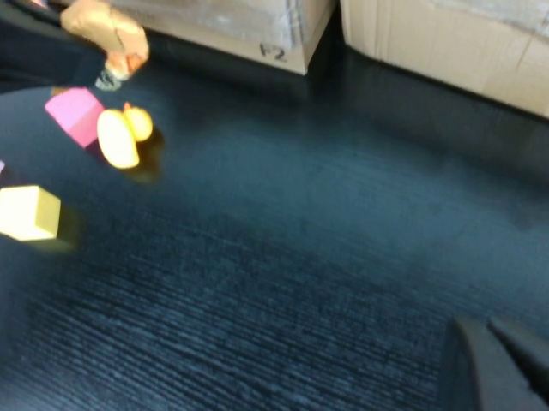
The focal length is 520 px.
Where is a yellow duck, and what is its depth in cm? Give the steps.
Position in the image: (123, 128)
Opposite edges: (109, 161), (133, 107)
Size in the image = sqrt((133 - 109)^2 + (161 - 107)^2) = 59 px
Real size: about 5.2 cm
Distance = focal length * real size / size in the image = 520 * 5.2 / 59 = 45.8 cm
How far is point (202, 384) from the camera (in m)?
0.386
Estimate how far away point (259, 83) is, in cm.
46.8
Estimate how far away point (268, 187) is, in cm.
43.2
